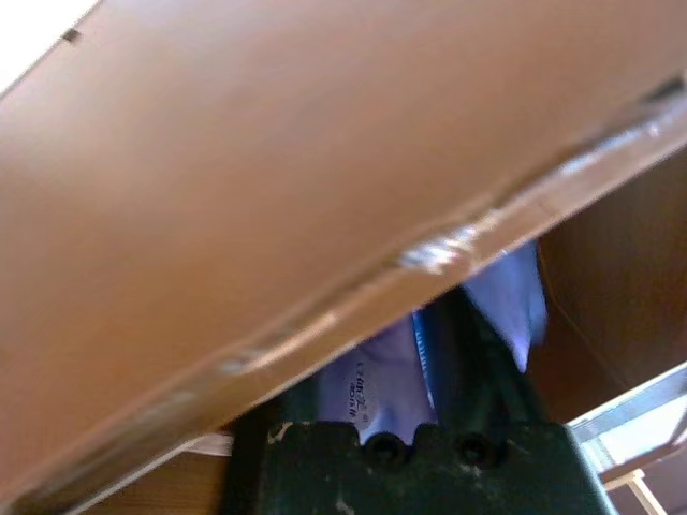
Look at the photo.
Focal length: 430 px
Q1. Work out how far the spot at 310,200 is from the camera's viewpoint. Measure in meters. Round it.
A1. It's 0.08 m away.

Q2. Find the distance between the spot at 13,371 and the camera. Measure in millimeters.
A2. 85 mm, roughly.

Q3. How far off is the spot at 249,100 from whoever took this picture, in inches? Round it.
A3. It's roughly 4 in from the lens.

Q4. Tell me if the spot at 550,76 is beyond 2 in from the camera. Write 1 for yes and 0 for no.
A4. 1

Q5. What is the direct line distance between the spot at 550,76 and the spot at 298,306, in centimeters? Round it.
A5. I'd say 6 cm.

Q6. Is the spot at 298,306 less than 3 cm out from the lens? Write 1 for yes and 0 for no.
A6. 0

